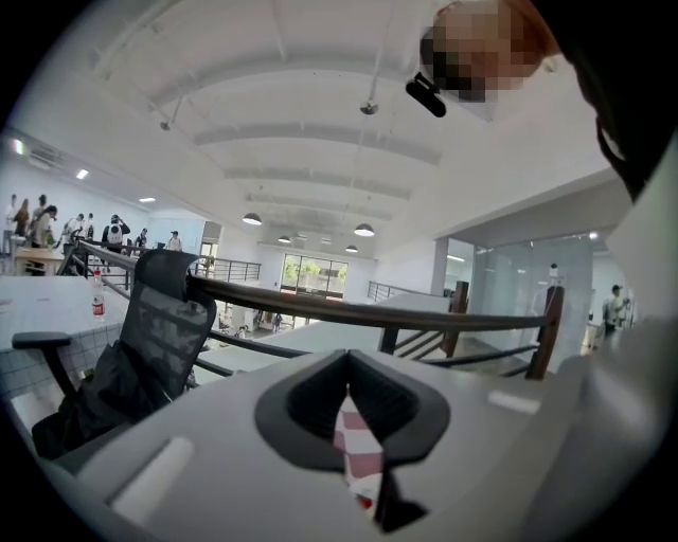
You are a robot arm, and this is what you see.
Query: I want to know how far the spot at pixel (417, 205) is from the camera. Use a full sentence.
Result: The camera is separated from the spot at pixel (417, 205) by 364 cm.
Query: I want to know how far the spot at pixel (289, 173) is from the camera. Use a full sentence.
Result: The camera is separated from the spot at pixel (289, 173) by 370 cm.
Query: How far off is the spot at pixel (438, 347) from the spot at pixel (417, 188)? Use a full sentence.
Result: Measured in 3D, the distance from the spot at pixel (417, 188) to the spot at pixel (438, 347) is 367 cm.
Query: Along the viewing direction, how far away is the spot at pixel (337, 343)? Use a full sentence.
Result: The z-distance from the camera to the spot at pixel (337, 343) is 179 cm.
Query: I want to know how far the spot at pixel (438, 347) is from the camera. Use a full sentence.
Result: Along the camera's viewing axis, the spot at pixel (438, 347) is 218 cm out.
